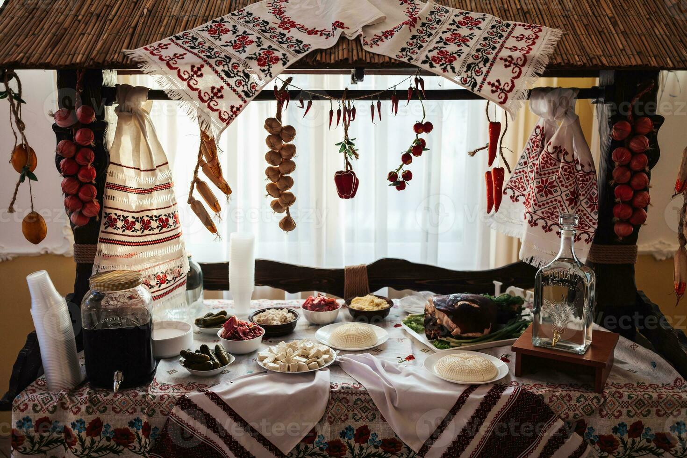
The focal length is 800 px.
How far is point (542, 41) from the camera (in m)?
1.760
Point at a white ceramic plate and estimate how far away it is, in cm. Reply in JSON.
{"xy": [461, 347], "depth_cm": 186.8}
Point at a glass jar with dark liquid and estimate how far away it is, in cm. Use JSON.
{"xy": [118, 331], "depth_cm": 166.4}
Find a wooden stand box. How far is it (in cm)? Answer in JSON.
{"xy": [567, 359], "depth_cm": 168.2}
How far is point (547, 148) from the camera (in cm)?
193.1
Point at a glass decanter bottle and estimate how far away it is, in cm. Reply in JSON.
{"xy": [565, 296], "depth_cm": 172.0}
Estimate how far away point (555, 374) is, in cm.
175.6
